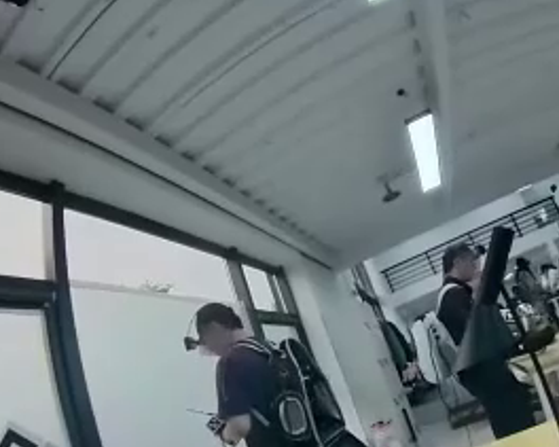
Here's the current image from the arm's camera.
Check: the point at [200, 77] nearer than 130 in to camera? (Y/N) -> Y
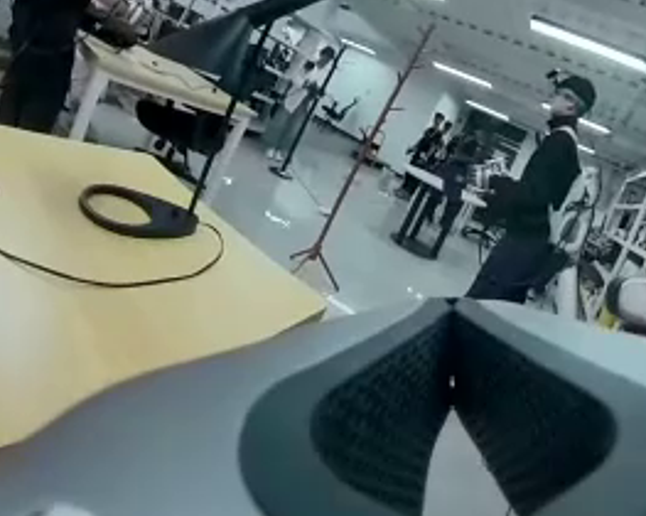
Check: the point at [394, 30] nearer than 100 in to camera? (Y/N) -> N
